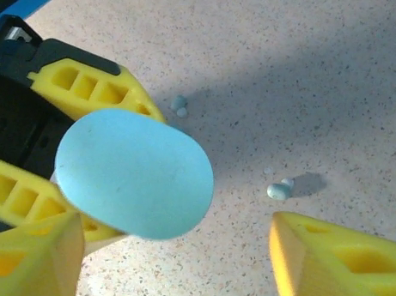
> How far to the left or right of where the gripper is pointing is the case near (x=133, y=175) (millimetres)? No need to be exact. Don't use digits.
Left fifteen millimetres.
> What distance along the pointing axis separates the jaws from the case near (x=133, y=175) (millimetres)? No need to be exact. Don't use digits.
Twenty-six millimetres.
